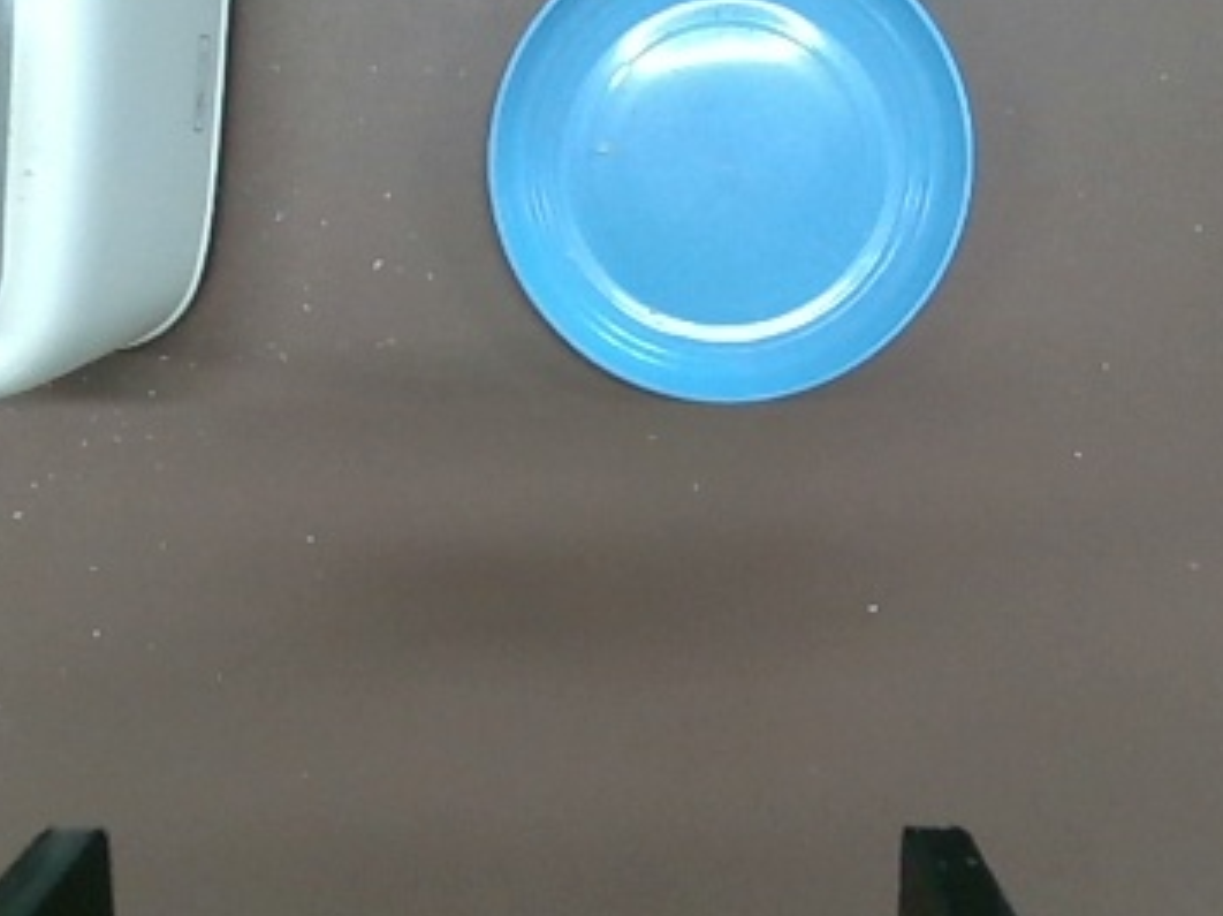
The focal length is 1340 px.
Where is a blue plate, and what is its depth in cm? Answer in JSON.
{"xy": [734, 136], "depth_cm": 56.3}
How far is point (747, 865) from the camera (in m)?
0.631
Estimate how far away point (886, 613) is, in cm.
60.8
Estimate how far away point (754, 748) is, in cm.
62.0
